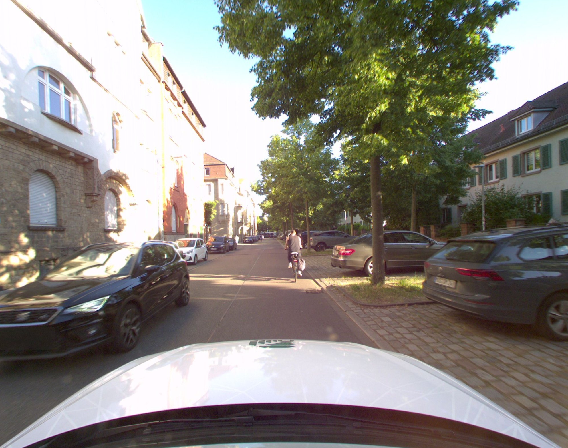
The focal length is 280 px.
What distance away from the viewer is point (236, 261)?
16279 mm

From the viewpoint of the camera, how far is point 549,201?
667 inches

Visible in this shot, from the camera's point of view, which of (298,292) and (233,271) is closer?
(298,292)

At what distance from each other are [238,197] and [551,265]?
63.3 meters

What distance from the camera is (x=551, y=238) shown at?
13.1 feet

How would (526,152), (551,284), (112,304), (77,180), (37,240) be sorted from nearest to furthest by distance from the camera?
1. (112,304)
2. (551,284)
3. (37,240)
4. (77,180)
5. (526,152)

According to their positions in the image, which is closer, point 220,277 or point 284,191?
point 220,277

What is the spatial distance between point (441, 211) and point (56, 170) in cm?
2653

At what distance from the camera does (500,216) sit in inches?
639

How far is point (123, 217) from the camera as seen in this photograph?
14692mm

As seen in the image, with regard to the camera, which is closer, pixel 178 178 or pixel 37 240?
pixel 37 240

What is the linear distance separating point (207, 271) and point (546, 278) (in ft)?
35.5

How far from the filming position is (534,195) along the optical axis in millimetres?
18273

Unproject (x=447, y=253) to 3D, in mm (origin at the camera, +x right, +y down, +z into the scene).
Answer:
(2626, 481, 4676)

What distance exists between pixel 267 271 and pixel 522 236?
27.7 ft

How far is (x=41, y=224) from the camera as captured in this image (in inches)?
372

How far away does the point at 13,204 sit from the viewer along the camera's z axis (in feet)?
26.9

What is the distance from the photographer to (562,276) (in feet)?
12.2

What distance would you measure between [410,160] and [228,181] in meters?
45.0

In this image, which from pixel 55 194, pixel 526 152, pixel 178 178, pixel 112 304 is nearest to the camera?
pixel 112 304

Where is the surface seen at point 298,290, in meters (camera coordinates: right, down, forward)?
(0.35, 1.79, 7.51)

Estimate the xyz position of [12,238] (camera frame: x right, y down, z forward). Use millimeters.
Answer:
(-8481, 445, 8117)

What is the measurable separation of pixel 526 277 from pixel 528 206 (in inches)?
747
